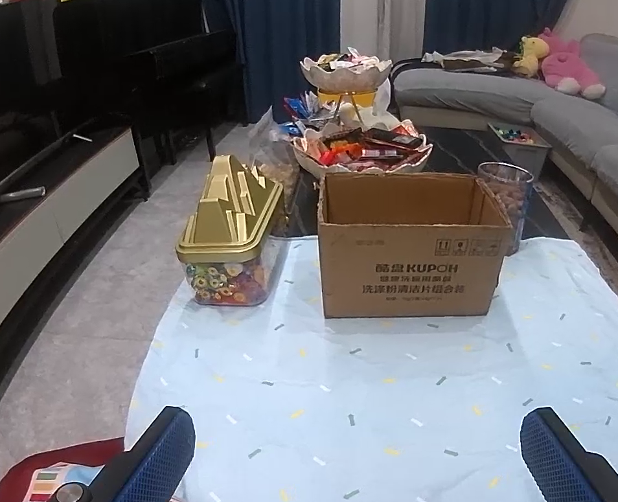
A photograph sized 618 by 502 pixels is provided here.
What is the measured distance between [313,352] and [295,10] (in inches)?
102.84

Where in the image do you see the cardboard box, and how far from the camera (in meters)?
[413, 246], 0.460 meters

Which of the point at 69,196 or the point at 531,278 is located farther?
the point at 69,196

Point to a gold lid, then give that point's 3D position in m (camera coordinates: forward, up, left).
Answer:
(230, 246), at (0.526, 0.007, 0.104)

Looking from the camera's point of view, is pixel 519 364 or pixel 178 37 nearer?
pixel 519 364

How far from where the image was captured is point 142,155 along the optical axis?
1825 mm

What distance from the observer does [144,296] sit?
1.29 m

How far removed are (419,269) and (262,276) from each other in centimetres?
22.7

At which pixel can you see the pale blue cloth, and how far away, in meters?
(400, 408), 0.414 meters

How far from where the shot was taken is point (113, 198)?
163.7 centimetres

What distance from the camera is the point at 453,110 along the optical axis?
1.96m

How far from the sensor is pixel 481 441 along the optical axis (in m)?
0.36

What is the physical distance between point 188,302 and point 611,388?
2.027ft

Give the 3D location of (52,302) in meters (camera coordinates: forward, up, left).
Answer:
(1.291, -0.164, 0.993)

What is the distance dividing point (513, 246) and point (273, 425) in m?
0.49

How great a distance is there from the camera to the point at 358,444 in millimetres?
381

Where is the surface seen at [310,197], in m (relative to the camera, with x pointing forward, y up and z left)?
(0.859, 0.116, -0.002)

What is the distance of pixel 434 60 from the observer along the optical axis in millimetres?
2140

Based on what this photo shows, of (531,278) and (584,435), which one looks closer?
(584,435)

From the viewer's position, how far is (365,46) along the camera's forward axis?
2508mm
